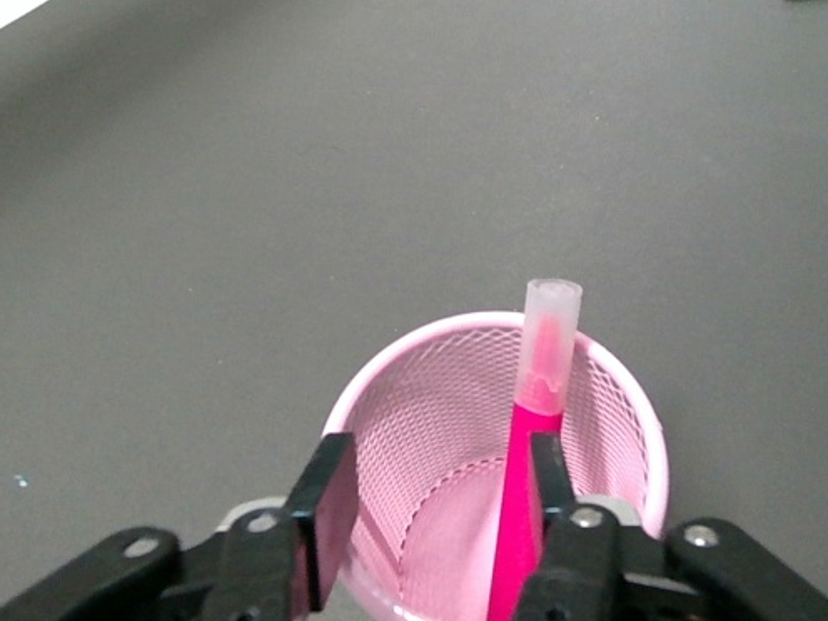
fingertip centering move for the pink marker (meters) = right 0.03, then up 0.04
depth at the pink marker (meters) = 0.19
